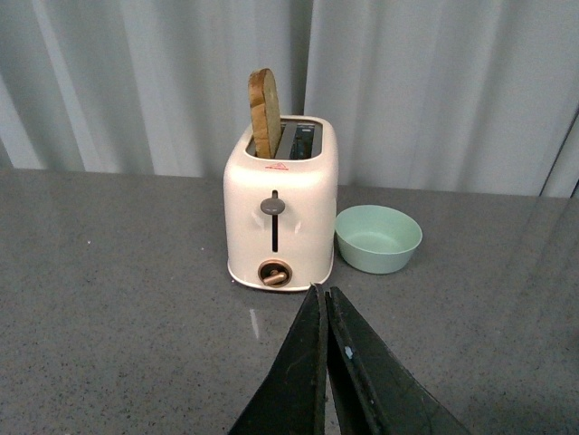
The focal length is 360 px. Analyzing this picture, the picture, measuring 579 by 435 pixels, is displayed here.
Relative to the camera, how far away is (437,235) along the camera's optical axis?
22.47 inches

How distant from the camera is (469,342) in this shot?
0.387m

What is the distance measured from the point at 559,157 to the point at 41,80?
96.2 centimetres

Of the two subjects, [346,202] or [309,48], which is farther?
[346,202]

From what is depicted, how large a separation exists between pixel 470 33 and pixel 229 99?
0.407 m

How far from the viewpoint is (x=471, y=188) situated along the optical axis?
697 mm

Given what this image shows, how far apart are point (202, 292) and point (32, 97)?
557 millimetres

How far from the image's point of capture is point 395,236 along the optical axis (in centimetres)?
54.1

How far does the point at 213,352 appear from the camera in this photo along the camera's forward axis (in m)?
0.373

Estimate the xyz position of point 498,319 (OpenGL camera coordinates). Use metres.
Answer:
(0.244, -0.112, -0.416)

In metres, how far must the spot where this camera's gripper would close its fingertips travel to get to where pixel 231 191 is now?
0.295

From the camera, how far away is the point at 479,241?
55.5 centimetres

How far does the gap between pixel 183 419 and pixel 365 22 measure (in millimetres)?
585

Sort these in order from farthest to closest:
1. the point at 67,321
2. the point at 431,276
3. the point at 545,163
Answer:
the point at 545,163, the point at 431,276, the point at 67,321

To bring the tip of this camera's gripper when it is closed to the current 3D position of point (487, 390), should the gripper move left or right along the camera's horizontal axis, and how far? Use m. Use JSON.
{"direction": "right", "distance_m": 0.179}

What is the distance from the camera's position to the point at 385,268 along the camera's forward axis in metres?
0.469

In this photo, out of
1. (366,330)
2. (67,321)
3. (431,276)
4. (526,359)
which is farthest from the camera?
(431,276)

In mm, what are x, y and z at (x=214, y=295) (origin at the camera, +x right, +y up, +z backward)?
(-92, -90, -446)

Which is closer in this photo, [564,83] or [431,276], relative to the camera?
[431,276]

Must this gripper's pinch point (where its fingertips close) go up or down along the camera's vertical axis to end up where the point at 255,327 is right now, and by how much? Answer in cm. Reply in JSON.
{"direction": "down", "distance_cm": 9.5}

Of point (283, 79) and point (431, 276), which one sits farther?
point (283, 79)

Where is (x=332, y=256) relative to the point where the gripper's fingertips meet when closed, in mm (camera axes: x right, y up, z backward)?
(47, -23, -364)

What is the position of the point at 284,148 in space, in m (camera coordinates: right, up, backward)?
(-0.006, 0.093, -0.453)

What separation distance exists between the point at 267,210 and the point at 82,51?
0.523 metres

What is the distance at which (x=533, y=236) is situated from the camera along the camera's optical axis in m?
0.569

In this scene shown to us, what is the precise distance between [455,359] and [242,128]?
19.72 inches

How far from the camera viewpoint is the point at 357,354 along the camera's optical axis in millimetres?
71
